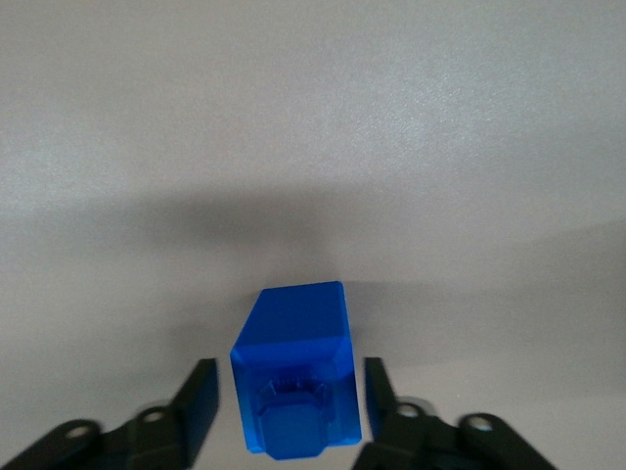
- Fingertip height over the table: 5.3 cm.
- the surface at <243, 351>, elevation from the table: 6.3 cm.
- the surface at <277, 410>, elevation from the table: 7.8 cm.
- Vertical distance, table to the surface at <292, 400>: 7.5 cm.
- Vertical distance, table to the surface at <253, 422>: 6.6 cm.
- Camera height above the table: 19.6 cm.
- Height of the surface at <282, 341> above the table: 6.1 cm.
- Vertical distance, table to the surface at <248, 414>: 6.5 cm.
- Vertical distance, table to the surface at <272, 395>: 7.1 cm.
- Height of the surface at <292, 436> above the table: 7.7 cm.
